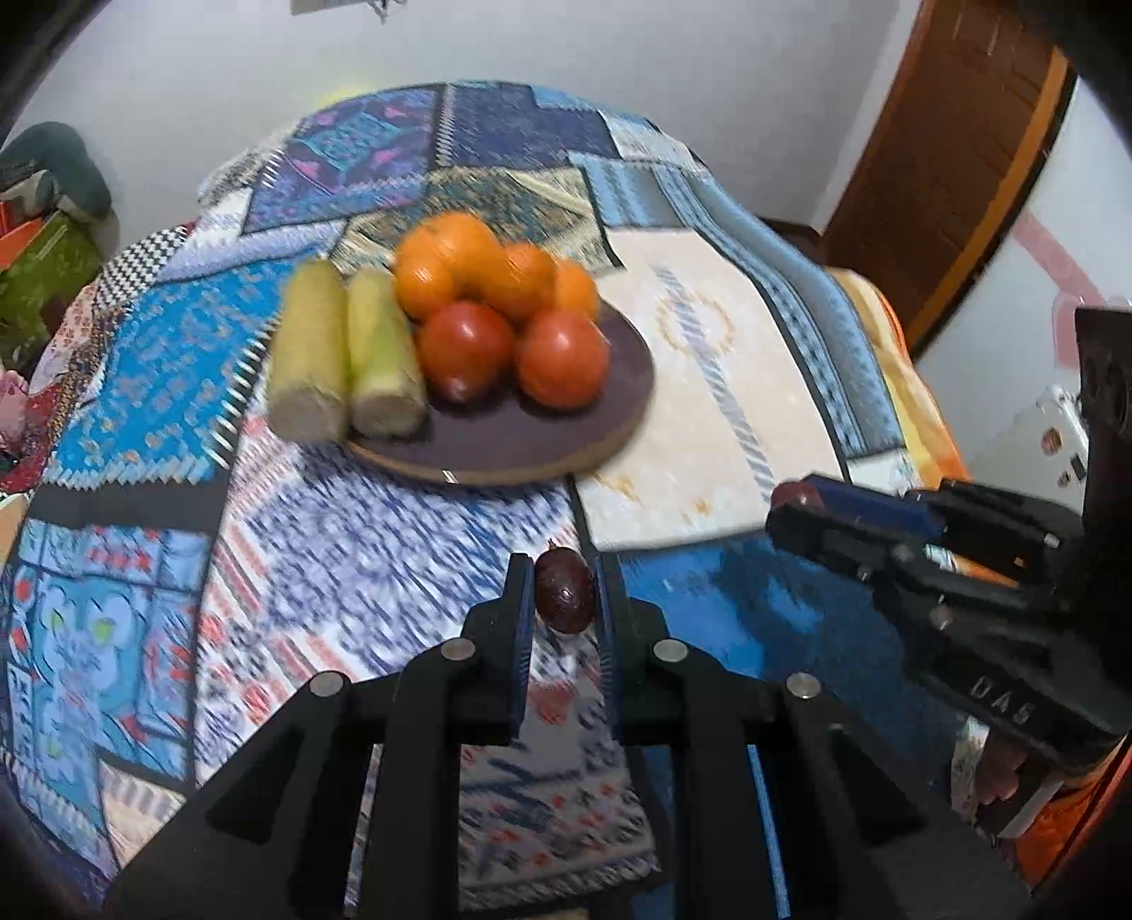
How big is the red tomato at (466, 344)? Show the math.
Real size ≈ 4.5 cm
Endpoints: (434, 389), (492, 309)
Apparent size = √((492 − 434)² + (389 − 309)²) = 99 px
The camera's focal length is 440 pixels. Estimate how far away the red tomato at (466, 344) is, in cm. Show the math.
Depth = focal length × real size / apparent size = 440 × 4.5 / 99 = 20.0 cm
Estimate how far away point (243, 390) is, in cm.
19.1
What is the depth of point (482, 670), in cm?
7.8
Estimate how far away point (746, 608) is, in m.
0.174
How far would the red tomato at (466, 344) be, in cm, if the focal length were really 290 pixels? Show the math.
Depth = focal length × real size / apparent size = 290 × 4.5 / 99 = 13.2 cm
